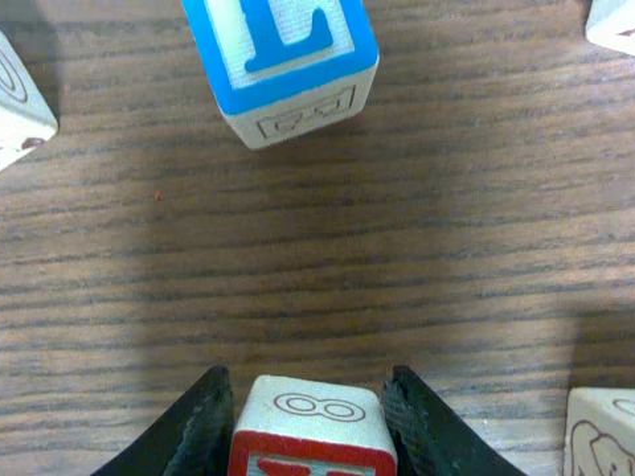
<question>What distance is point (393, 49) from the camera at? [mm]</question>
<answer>Around 105 millimetres.</answer>
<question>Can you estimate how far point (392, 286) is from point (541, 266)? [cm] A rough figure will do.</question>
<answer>Around 4 centimetres.</answer>
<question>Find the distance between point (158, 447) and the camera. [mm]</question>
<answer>Around 63 millimetres.</answer>
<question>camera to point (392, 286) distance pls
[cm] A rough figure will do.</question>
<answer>Around 11 centimetres.</answer>
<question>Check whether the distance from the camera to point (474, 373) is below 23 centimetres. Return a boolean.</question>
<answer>True</answer>
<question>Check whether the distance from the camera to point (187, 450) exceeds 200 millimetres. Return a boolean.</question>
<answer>False</answer>
